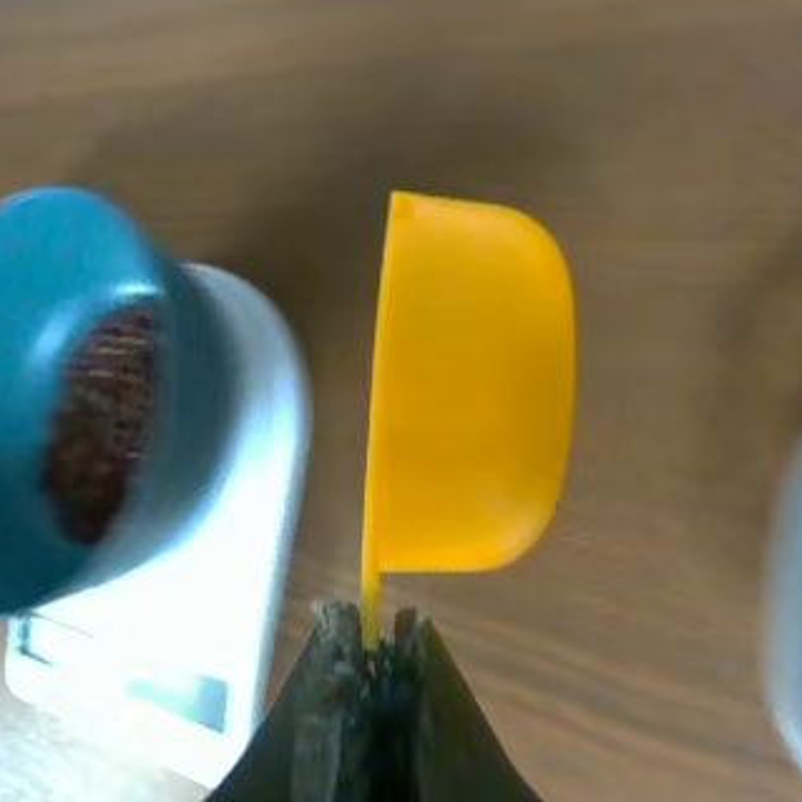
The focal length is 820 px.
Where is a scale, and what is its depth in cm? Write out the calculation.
Pixel: (139, 654)
Edges: (110, 722), (295, 344)
Span in pixels = √((295 − 110)² + (722 − 344)²) = 421 px
Real span ≈ 19.2 cm
Depth = focal length × real span ÷ span in pixels = 820 × 19.2 ÷ 421 = 37.4 cm
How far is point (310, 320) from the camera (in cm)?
38.0
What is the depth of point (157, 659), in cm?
36.1
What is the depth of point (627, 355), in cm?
30.4
